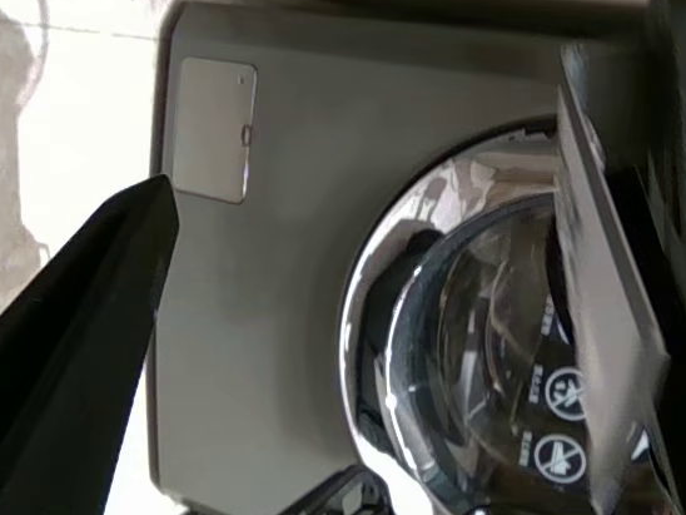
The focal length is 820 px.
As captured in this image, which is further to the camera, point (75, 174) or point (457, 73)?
point (75, 174)

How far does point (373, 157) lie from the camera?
33.18 inches

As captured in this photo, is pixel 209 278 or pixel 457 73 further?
pixel 209 278

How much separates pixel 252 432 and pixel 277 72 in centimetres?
42.6

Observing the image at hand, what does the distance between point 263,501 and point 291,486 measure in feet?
0.16

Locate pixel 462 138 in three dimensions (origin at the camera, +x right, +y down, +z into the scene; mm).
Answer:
(117, -117, 791)

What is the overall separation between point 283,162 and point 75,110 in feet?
0.85

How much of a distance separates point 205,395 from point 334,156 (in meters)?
0.35

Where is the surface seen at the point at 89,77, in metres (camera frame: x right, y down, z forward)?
(-0.291, -0.209, 0.966)

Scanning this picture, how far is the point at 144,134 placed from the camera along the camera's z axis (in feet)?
3.45

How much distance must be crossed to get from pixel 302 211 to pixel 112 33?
1.068 feet

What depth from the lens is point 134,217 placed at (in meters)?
0.12

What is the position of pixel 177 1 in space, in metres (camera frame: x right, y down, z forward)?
(-0.195, -0.302, 0.976)

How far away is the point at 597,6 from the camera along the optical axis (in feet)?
2.37

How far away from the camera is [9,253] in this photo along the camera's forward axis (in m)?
0.91

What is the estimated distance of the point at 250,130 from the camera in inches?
35.79

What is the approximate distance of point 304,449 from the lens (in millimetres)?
963

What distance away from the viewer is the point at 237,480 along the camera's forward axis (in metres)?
1.02

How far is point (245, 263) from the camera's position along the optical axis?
946 mm
